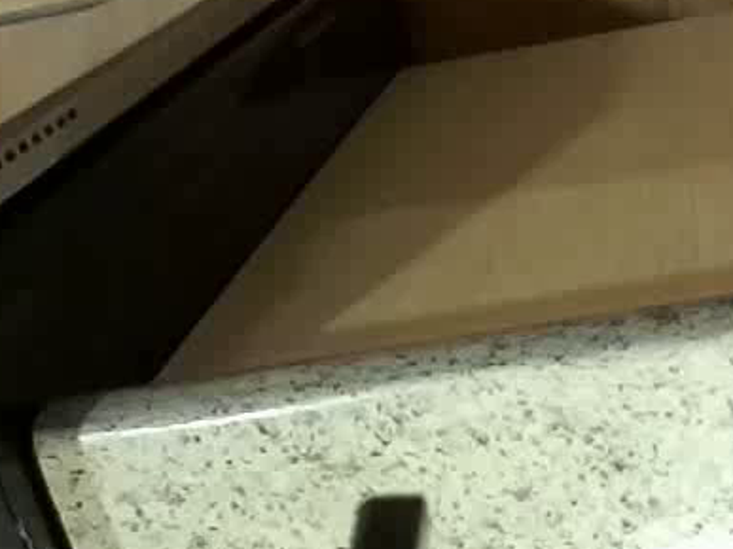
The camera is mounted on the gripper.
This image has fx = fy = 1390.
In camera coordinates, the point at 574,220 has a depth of 0.725 meters.
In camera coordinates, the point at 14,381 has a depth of 0.542 meters.
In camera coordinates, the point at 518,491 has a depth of 0.507 meters.
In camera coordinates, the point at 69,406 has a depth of 0.550 meters.
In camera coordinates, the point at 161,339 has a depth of 0.680 meters.
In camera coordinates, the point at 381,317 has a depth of 0.657 meters.
